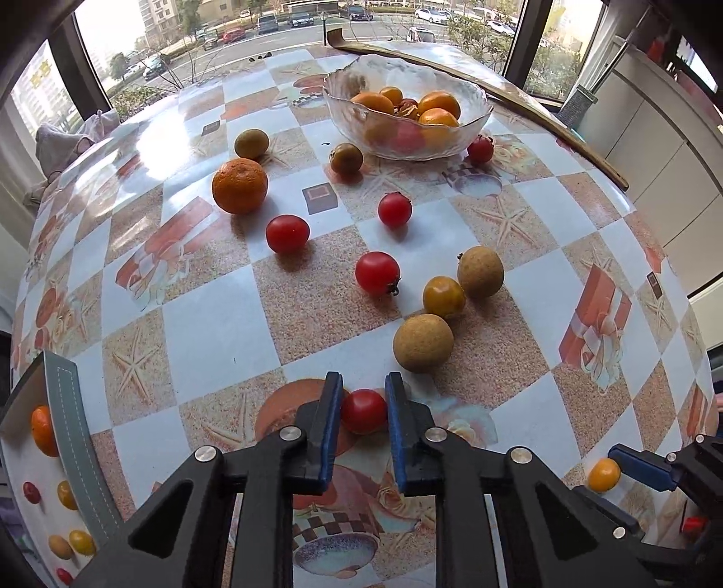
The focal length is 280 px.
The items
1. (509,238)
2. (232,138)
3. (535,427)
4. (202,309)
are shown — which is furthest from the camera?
(232,138)

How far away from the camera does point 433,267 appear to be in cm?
15.2

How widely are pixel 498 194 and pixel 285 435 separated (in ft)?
0.658

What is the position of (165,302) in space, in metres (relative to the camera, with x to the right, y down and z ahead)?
(-0.124, -0.004, 0.142)

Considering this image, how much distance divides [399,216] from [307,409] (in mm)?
111

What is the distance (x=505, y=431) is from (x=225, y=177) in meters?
0.210

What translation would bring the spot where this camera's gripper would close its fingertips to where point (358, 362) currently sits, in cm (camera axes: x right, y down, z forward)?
(-0.3, -0.9, 0.2)

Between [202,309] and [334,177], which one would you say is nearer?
[202,309]

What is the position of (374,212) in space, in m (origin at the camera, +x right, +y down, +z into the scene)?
(0.006, -0.059, 0.165)

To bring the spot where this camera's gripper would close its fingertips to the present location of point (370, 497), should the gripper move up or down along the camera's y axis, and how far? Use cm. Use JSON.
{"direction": "down", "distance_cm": 5.3}

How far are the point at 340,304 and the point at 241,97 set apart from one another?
29.4cm

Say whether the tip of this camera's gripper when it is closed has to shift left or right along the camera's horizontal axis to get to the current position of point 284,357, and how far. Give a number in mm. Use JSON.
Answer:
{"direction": "left", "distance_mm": 39}

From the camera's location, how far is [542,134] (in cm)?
21.7

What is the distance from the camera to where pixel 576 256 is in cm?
15.9

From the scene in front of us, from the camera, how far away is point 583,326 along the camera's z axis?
0.459ft

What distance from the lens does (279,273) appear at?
0.489 ft

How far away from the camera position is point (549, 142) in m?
0.212

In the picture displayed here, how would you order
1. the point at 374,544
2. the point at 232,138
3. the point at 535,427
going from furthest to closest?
the point at 232,138, the point at 535,427, the point at 374,544

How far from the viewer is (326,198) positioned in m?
0.169

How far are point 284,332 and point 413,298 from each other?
69 mm

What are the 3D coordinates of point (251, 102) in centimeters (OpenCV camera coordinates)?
(-12.4, -22.7, 22.5)

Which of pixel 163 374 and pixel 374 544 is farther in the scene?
pixel 163 374

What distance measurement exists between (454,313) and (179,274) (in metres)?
0.164

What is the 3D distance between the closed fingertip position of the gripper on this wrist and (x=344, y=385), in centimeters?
1.0

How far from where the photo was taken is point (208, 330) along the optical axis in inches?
5.36

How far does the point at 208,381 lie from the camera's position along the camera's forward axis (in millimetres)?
126
